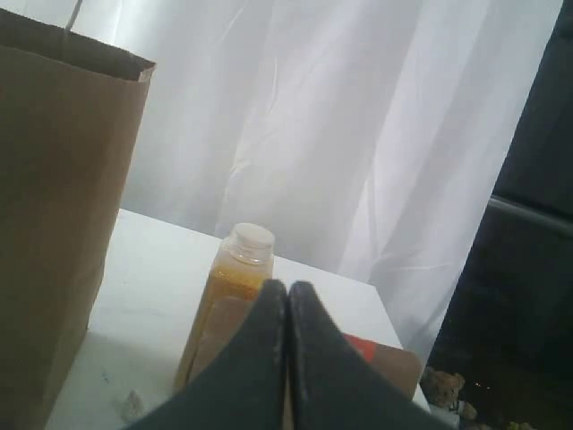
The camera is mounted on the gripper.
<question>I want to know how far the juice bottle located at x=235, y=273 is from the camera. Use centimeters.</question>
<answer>36.7cm, roughly.</answer>
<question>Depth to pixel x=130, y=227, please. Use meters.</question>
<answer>Around 0.691m.</answer>
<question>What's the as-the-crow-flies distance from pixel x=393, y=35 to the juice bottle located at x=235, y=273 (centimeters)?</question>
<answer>About 53.4cm apart.</answer>
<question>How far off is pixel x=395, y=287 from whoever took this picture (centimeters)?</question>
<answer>About 84.1cm from the camera.</answer>
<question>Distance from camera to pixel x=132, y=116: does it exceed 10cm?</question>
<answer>Yes.</answer>
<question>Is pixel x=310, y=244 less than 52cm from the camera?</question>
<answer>No.</answer>
